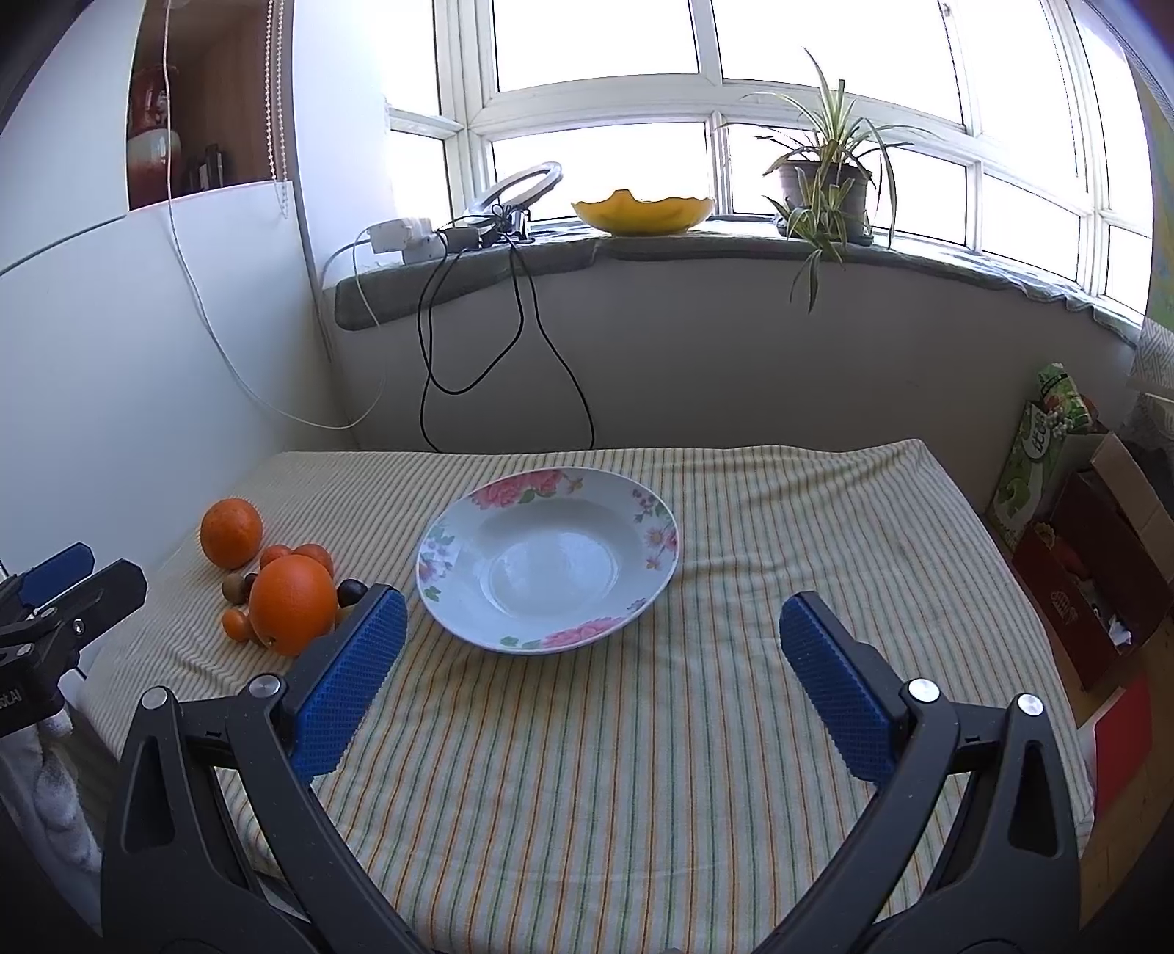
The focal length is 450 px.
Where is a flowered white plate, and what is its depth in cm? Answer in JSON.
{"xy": [540, 561], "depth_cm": 31.3}
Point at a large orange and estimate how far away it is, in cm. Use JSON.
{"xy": [291, 597], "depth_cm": 22.8}
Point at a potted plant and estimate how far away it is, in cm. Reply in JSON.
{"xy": [821, 170], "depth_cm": 37.2}
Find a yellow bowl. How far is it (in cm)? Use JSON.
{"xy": [621, 213], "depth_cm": 48.0}
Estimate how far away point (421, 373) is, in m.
0.620
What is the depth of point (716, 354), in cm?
55.4
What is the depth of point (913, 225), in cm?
95.1
